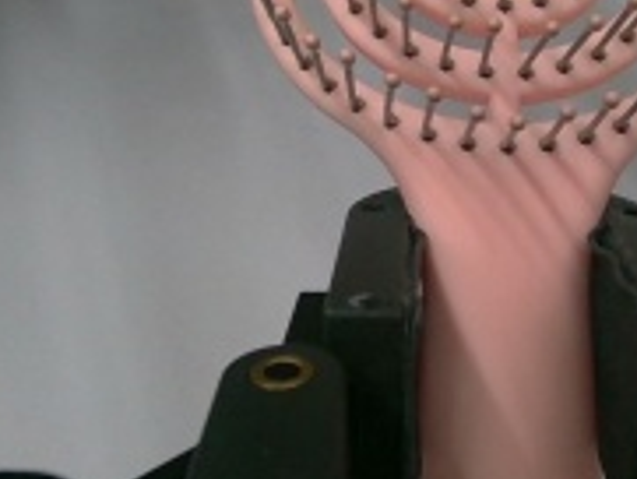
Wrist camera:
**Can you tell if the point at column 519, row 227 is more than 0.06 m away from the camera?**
yep

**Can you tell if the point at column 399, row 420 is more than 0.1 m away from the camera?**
nope

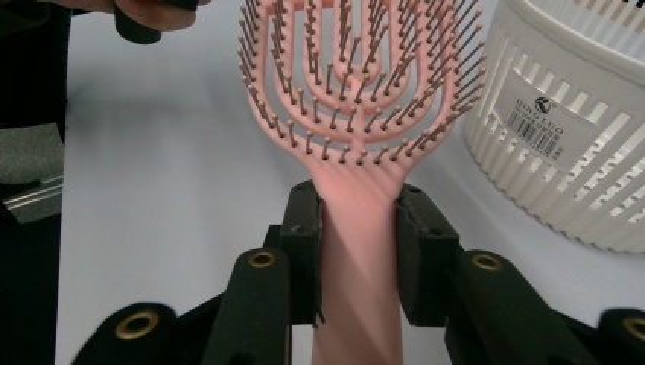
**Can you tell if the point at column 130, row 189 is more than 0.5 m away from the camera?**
nope

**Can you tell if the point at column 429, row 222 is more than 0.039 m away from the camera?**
yep

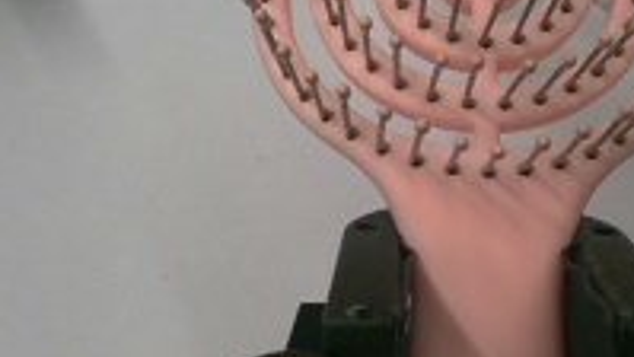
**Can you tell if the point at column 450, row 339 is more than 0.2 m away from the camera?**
nope

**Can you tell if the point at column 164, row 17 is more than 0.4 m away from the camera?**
nope

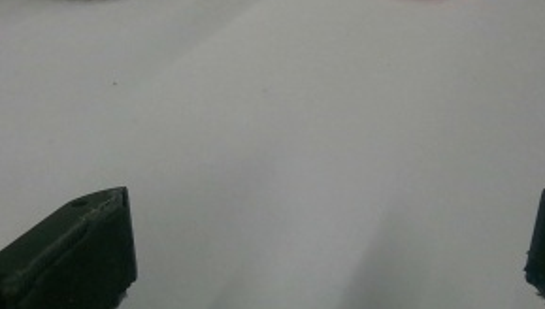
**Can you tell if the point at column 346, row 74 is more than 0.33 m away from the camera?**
nope

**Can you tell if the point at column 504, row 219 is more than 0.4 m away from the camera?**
nope

